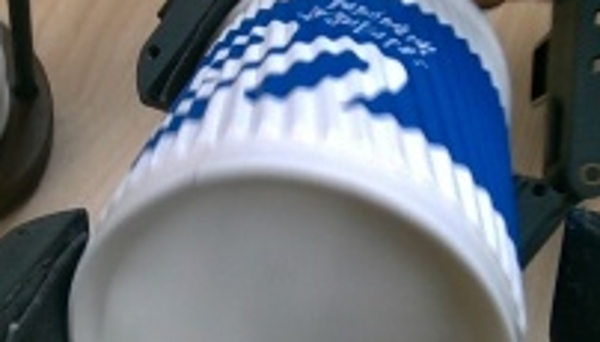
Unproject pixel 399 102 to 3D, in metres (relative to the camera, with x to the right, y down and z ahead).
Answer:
(0.013, -0.009, 0.087)

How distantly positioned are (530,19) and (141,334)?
0.315 m

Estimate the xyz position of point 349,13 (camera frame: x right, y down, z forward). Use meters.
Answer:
(0.008, -0.025, 0.105)

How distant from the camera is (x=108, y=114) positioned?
239mm

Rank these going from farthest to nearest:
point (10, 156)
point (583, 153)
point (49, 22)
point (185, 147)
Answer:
point (49, 22) → point (10, 156) → point (583, 153) → point (185, 147)

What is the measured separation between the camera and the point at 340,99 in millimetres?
84

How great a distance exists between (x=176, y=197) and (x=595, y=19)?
10.8 cm

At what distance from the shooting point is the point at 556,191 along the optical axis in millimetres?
140

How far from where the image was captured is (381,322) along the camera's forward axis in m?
0.080

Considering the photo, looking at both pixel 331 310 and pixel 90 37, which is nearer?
pixel 331 310

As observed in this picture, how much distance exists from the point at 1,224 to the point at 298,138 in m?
0.159

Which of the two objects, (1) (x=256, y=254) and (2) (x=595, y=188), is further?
(2) (x=595, y=188)

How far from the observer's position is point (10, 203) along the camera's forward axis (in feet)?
0.665

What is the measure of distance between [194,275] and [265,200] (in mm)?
13

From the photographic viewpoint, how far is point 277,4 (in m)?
0.104

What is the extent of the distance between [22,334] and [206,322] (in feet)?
0.079

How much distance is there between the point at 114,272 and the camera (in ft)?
0.232

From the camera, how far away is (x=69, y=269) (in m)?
0.080

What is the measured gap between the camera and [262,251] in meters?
0.078

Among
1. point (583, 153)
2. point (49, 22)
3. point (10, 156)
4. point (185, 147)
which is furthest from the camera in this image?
point (49, 22)

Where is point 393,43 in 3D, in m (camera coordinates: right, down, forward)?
(0.014, -0.019, 0.099)

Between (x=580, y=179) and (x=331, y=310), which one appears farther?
(x=580, y=179)
